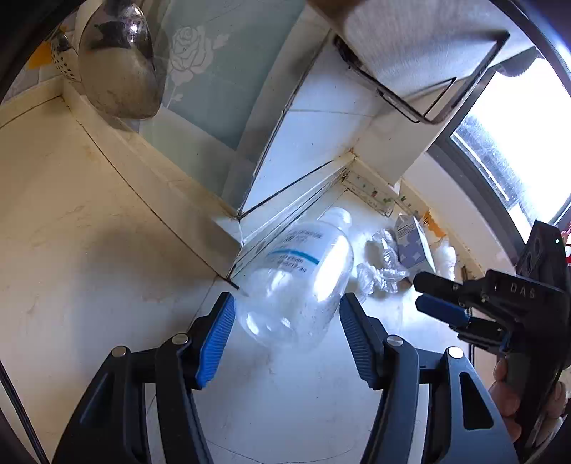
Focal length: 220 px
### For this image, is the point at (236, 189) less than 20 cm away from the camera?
yes

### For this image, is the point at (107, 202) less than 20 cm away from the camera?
yes

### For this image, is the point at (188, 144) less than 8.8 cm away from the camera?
no

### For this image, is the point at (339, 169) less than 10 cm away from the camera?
no

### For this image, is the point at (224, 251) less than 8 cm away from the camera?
no

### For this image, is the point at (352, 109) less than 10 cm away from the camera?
no

